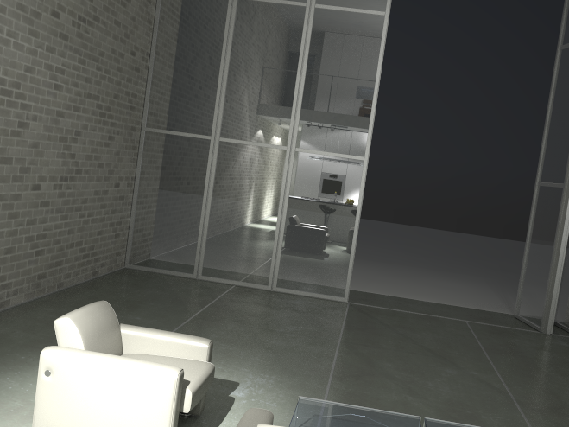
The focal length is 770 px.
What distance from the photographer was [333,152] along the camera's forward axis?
10593 mm

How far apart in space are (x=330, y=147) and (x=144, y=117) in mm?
2666

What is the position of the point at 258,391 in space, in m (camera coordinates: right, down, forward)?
(-0.20, 1.39, 5.98)

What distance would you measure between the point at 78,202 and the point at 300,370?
3.72 metres

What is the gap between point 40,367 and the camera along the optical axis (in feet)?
14.5

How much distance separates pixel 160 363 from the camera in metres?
4.43

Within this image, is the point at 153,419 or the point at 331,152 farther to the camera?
the point at 331,152

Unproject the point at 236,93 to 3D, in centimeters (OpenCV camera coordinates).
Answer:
(-67, -167, 1072)

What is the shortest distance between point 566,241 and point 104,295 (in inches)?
239

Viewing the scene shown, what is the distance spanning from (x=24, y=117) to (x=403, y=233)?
66.1 ft

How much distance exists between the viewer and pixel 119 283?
9.74 meters

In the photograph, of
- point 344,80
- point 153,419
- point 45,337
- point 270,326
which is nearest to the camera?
point 153,419

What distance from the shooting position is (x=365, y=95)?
10.5m

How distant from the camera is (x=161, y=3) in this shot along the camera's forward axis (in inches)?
425

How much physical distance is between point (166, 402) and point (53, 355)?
2.32 ft

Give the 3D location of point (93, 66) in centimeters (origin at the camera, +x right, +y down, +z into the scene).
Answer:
(-220, -170, 889)

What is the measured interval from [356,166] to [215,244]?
7.43 feet

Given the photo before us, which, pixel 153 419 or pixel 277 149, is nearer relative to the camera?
pixel 153 419

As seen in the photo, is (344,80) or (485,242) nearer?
(344,80)

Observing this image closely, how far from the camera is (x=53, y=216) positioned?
8.35 metres

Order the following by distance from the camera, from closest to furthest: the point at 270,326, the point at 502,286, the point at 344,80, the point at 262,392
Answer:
1. the point at 262,392
2. the point at 270,326
3. the point at 344,80
4. the point at 502,286

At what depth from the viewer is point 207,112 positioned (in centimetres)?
1078

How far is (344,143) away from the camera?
10.6 m
